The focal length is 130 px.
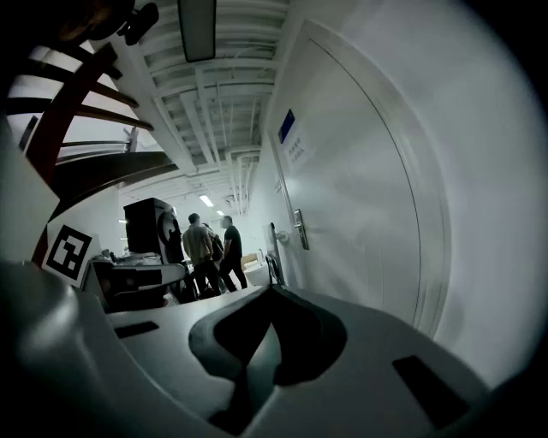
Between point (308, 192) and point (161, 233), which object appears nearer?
point (308, 192)

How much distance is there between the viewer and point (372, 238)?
17.49 inches

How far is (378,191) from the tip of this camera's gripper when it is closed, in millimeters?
502

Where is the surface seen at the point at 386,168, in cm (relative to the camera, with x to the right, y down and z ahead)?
(37.7, -18.1, 32.7)

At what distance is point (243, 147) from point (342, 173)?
1.561m

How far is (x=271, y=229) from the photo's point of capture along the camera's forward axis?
4.340 feet

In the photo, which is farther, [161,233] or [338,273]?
[161,233]

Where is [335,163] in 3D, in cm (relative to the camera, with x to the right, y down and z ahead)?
(29.5, -27.8, 54.5)

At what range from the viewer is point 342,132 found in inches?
17.65

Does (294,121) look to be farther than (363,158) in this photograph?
Yes

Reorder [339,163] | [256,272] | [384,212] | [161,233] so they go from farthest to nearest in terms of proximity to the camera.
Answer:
1. [256,272]
2. [161,233]
3. [339,163]
4. [384,212]

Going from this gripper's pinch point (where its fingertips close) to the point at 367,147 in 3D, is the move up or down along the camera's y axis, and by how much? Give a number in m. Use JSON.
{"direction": "up", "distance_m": 0.326}

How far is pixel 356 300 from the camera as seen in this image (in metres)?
0.559

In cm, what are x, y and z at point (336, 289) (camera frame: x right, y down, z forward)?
(40.6, 42.4, 71.6)

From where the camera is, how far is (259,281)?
9.322 ft

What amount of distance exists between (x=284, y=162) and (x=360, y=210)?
769 millimetres

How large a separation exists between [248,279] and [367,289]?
2.791 metres

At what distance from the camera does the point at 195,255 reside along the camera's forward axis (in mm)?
1783

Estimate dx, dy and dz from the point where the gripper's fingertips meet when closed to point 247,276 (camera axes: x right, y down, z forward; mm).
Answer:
(-599, 1226, 2782)

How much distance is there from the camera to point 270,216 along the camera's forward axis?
2018mm

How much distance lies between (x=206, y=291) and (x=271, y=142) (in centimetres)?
199.4

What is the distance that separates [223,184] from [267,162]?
2.058m

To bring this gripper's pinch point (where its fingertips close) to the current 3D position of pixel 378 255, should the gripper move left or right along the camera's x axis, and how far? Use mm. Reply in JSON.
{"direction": "right", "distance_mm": 428}

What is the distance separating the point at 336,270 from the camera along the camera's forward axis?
70.4 cm

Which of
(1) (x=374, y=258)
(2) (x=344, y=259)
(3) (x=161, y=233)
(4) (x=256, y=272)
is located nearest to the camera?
(1) (x=374, y=258)

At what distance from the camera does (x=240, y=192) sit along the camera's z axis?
3.315 metres

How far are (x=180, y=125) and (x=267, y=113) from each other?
1.103 metres
